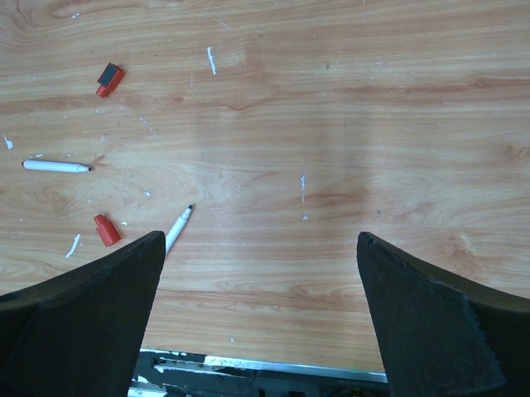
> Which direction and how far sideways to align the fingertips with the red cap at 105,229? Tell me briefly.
15.6 cm to the left, roughly.
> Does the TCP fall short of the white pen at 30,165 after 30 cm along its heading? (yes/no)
no
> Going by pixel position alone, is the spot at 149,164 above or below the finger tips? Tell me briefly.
In the photo, the spot at 149,164 is above the finger tips.
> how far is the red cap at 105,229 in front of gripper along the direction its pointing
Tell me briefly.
It's 10.7 cm.
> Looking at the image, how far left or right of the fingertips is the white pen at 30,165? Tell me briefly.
24.6 cm to the left, approximately.
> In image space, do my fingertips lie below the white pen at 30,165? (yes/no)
Yes.
